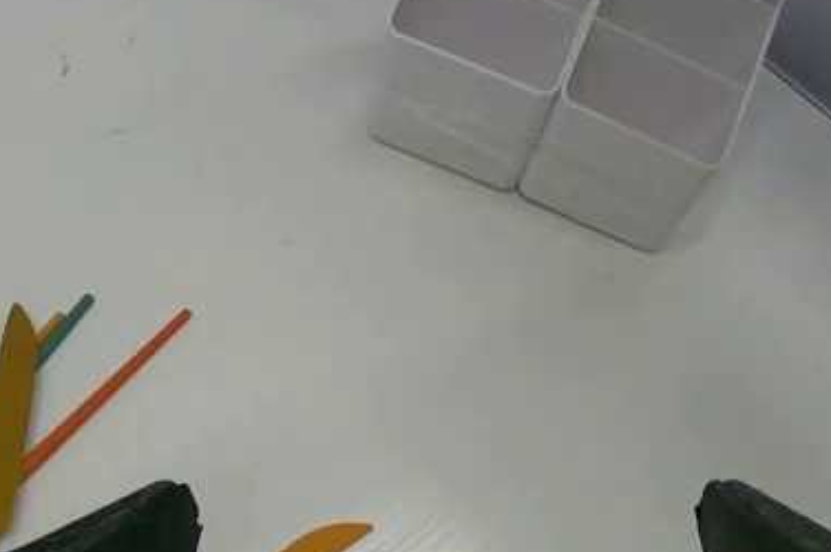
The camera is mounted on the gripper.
Sideways, where's the knife at pixel <14, 380> compared to the fingertips (metres)?
Left 0.179 metres
Question for the scene: gripper goes 0.1 metres ahead in its facing direction — is the knife at pixel <14, 380> still beyond it?
Yes
